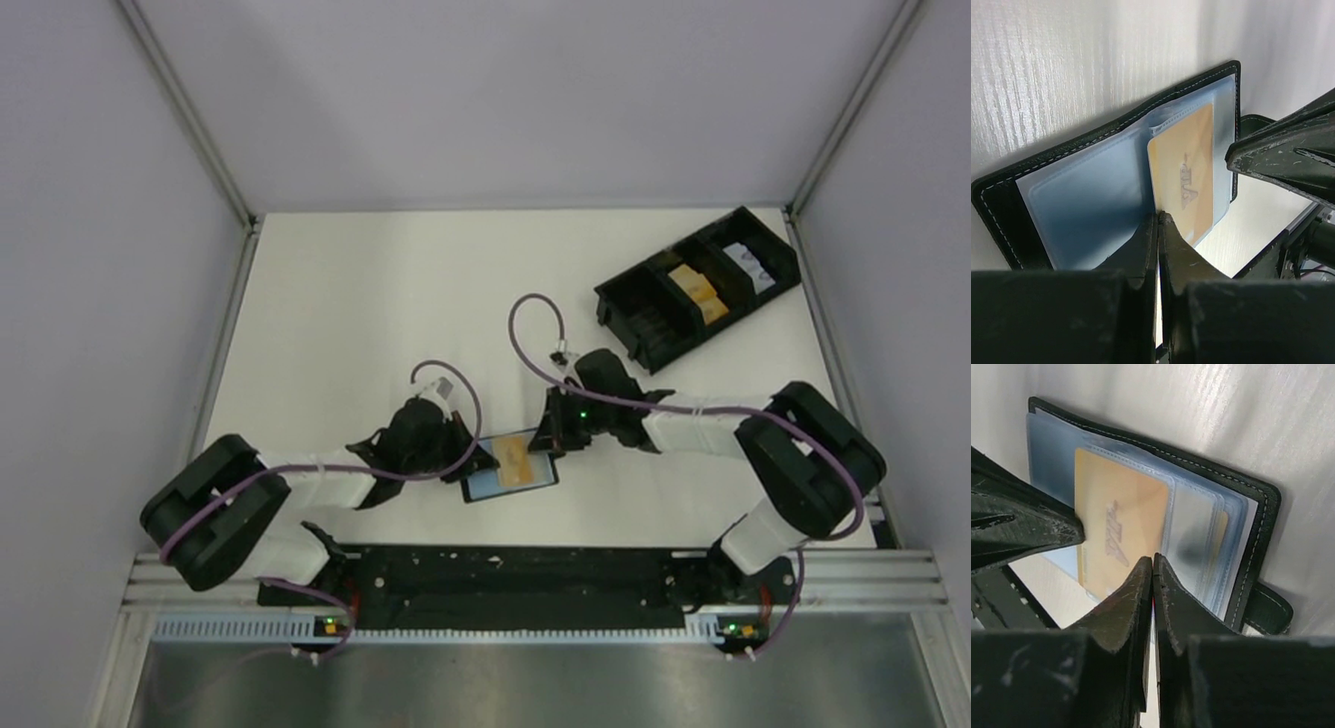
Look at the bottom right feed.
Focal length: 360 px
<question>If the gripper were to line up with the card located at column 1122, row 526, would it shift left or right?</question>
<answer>It's left for the card located at column 1122, row 526.</answer>
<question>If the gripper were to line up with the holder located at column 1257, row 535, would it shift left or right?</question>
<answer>It's right for the holder located at column 1257, row 535.</answer>
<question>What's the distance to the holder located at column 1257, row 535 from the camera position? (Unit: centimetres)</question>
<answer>It's about 12.8 cm away.</answer>
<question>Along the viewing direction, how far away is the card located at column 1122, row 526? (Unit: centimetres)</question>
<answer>Close to 16.8 cm.</answer>
